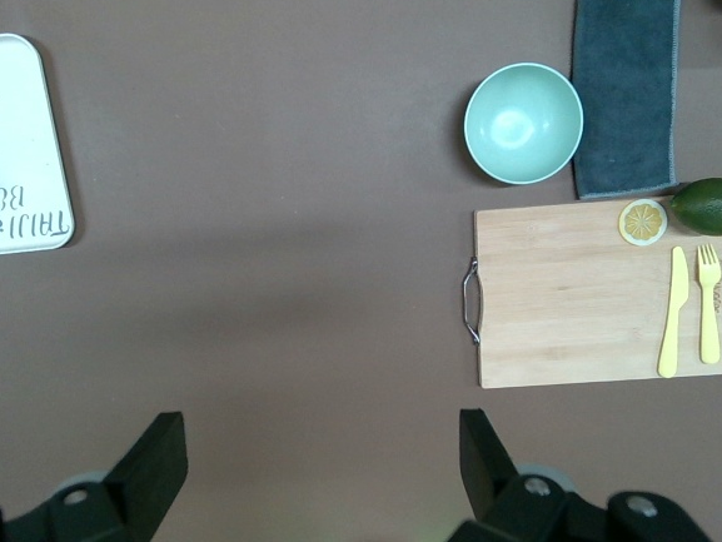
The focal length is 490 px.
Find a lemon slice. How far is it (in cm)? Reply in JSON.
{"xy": [643, 219], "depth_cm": 59.3}
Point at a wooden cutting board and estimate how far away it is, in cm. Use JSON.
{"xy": [573, 297], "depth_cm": 61.5}
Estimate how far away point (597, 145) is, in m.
0.59
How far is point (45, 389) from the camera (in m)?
0.67
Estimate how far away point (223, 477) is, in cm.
68.3
